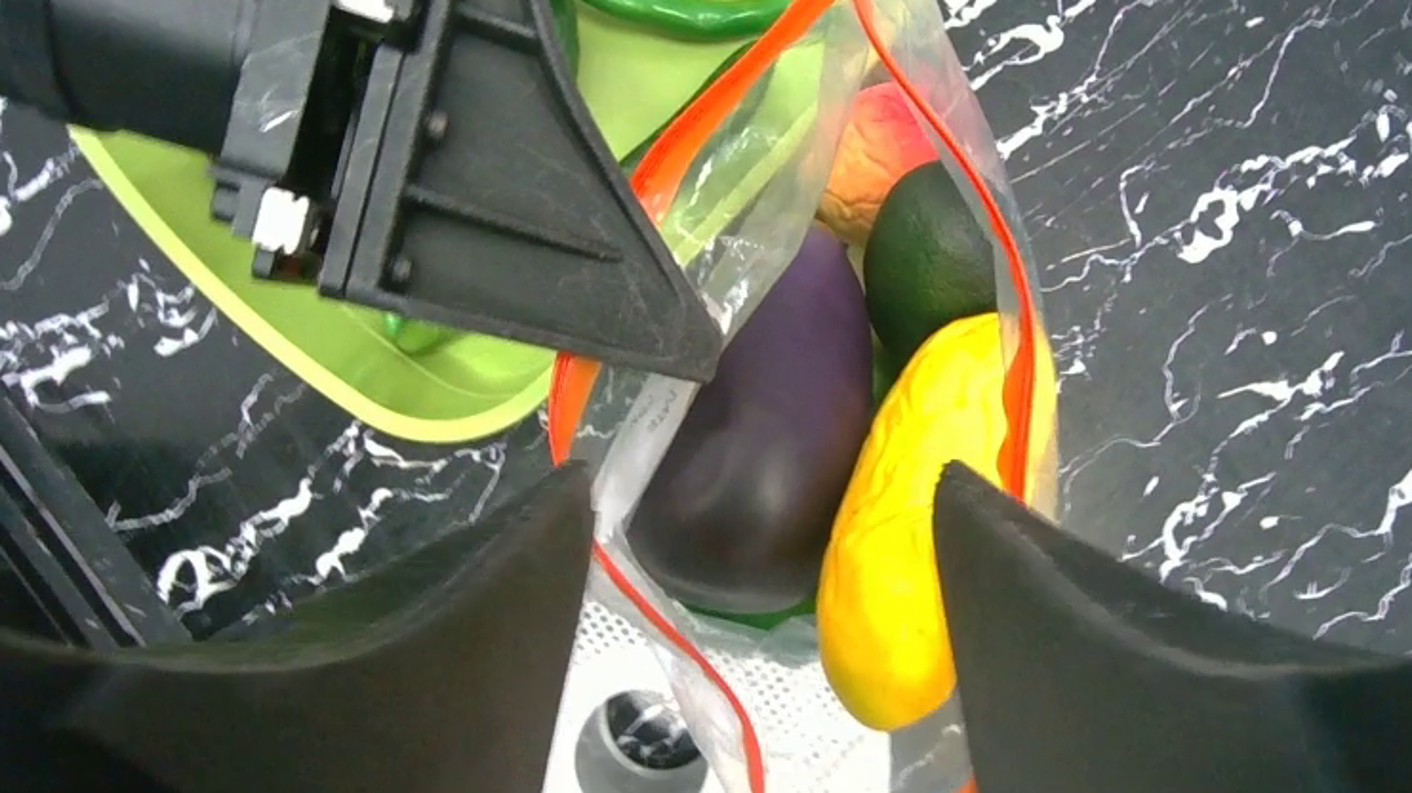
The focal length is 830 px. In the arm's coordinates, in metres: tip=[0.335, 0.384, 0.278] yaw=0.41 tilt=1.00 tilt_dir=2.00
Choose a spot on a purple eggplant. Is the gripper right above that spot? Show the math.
Purple eggplant: at (763, 418)
Spot straight below the gripper: (743, 467)
Error right in the picture ≈ 0.004 m
Error up in the picture ≈ 0.012 m
Picture right, in the arm's axes = (cos(yaw), sin(yaw)) = (cos(0.41), sin(0.41)) = (0.917, 0.399)
Picture up, in the arm's axes = (-sin(yaw), cos(yaw)) = (-0.399, 0.917)
Move = error right * picture right + error up * picture up = 0.004 * (0.917, 0.399) + 0.012 * (-0.399, 0.917) = (-0.001, 0.013) m
New position = tip + move = (0.335, 0.384) + (-0.001, 0.013) = (0.334, 0.397) m
Distance to move = sqrt((-0.001)^2 + 0.013^2) = 0.013 m
Lined up (within 0.02 m)? 0.013 < 0.02, so yes
